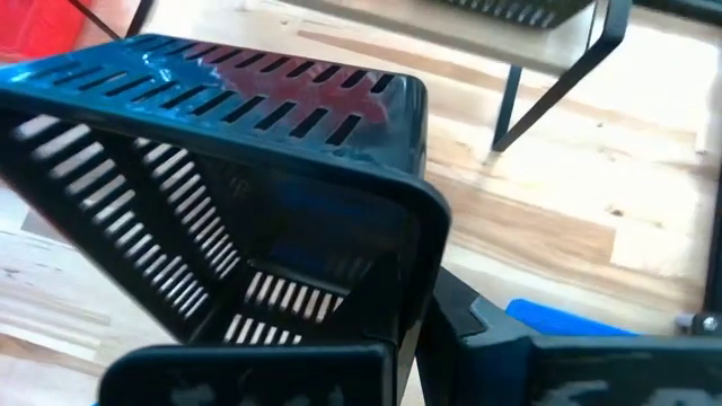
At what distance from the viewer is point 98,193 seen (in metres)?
0.132

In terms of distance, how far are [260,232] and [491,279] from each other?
23.0 centimetres

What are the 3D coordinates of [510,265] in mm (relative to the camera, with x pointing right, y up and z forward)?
(133, -57, 338)

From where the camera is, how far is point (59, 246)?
33.6cm

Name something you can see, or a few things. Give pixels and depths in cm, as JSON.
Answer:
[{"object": "black basket", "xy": [226, 193], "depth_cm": 17.8}]

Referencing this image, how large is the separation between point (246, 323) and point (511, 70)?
343mm

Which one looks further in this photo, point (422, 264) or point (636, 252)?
point (636, 252)

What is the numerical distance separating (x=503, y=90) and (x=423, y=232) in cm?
35.2

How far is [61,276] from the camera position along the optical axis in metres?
0.331

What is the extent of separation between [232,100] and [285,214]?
9.9 centimetres

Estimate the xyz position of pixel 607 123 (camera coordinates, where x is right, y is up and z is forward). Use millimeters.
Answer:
(243, 82, 366)

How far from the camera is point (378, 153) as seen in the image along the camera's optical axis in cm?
6.9

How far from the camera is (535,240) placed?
0.343 metres

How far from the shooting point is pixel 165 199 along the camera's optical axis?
0.517ft

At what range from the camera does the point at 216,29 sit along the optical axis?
0.377 m

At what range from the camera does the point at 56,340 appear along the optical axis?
32.1 cm

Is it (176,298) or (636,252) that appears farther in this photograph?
(636,252)

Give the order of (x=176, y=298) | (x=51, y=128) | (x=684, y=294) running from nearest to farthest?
(x=51, y=128) → (x=176, y=298) → (x=684, y=294)
